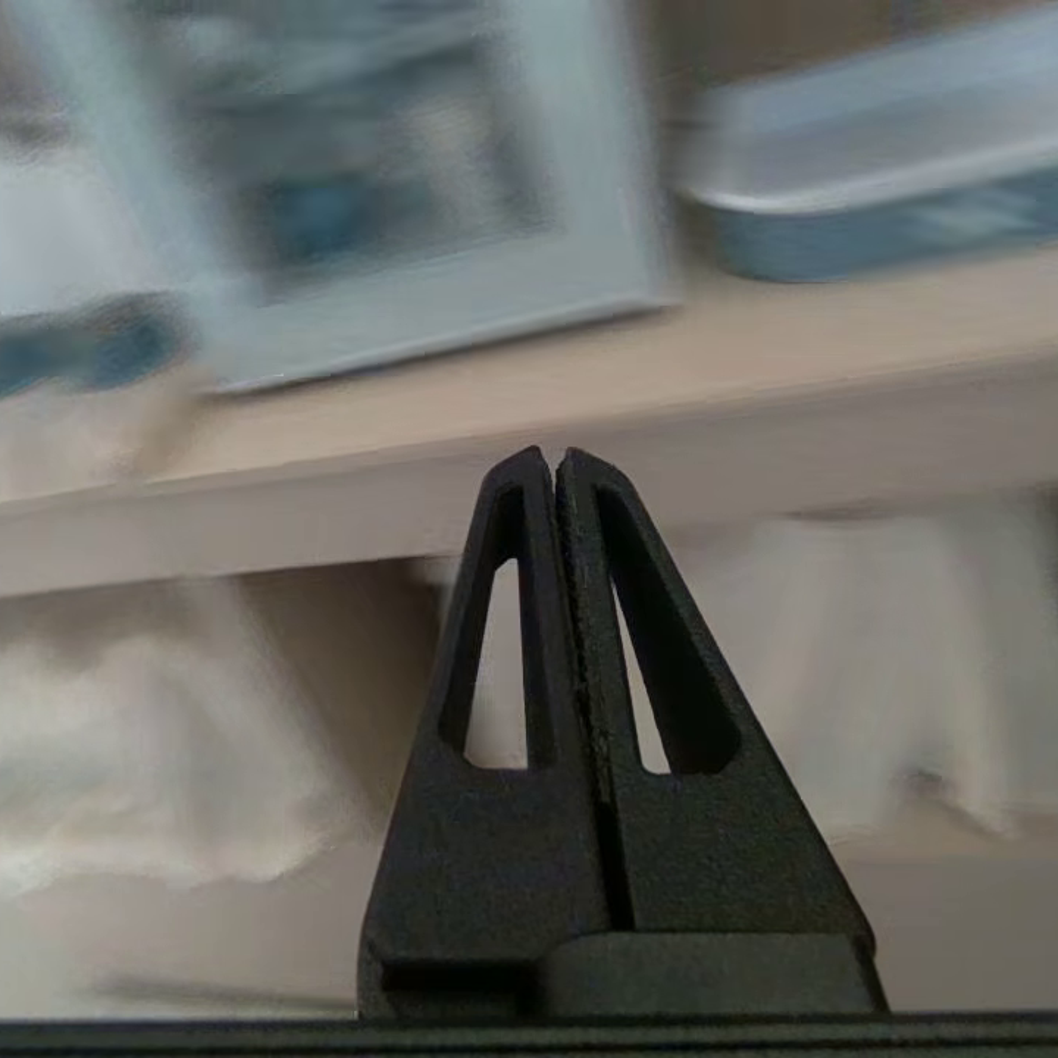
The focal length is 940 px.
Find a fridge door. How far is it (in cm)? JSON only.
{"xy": [415, 310], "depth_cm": 71.2}
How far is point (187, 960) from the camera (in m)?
1.337
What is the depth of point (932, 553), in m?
0.723
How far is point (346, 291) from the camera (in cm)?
71.3
